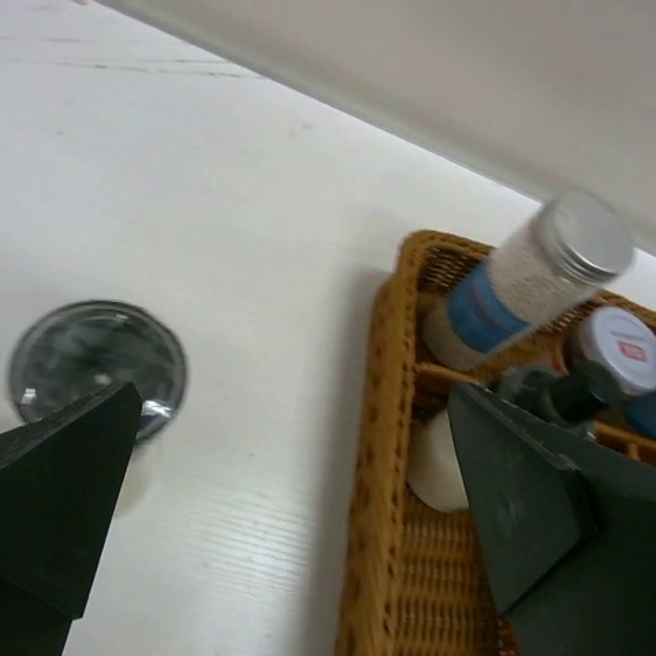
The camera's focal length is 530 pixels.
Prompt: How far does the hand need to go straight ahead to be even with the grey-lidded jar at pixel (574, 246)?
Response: Approx. 0.138 m.

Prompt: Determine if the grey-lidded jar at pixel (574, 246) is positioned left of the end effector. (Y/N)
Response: N

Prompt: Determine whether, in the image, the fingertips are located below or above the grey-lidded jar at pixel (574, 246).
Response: Below.

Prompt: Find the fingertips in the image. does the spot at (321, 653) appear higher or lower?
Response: Lower.

